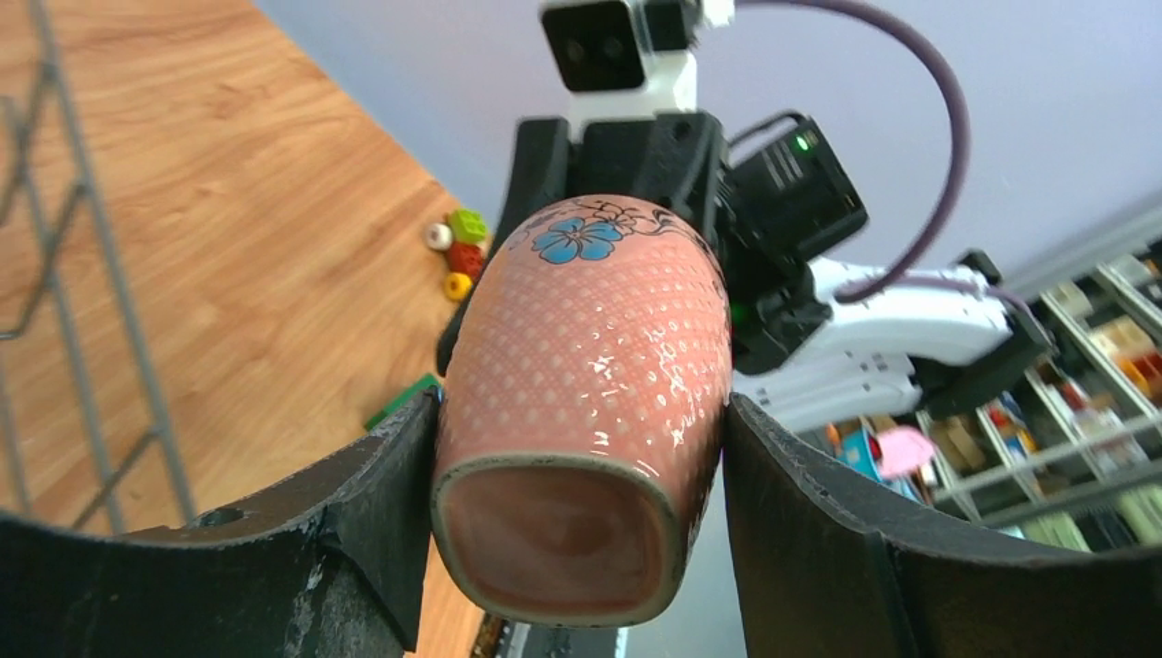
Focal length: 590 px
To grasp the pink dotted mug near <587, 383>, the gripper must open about 2 in.
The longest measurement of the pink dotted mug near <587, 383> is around 4 in.
